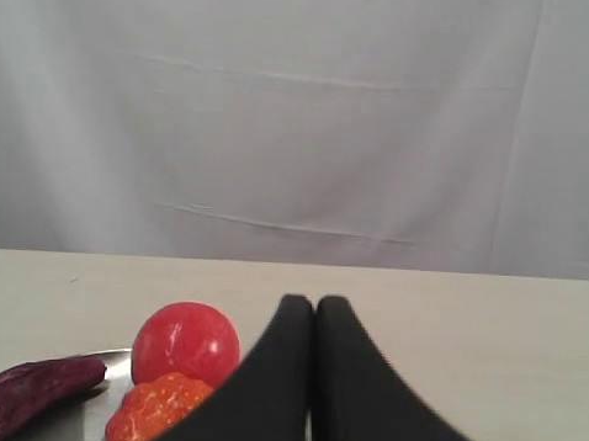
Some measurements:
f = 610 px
**how far pixel (312,111) from pixel (466,340)
[inches]**
around 22.1 inches

**How far is pixel (313,212) to pixel (410,226)? [inches]**
around 7.0 inches

**What's the distance to pixel (312,111) from the camera position? [inches]**
around 40.6 inches

**Where along the depth axis is pixel (256,160), counting from the camera? [inches]**
around 42.6 inches

**Depth of pixel (313,212) minus depth of pixel (466,340)? [inches]**
around 21.0 inches

**Report the depth value at pixel (1,161). [inches]**
around 43.6 inches

**I want to know how far pixel (410,226) is from the camera. [inches]**
around 43.0 inches

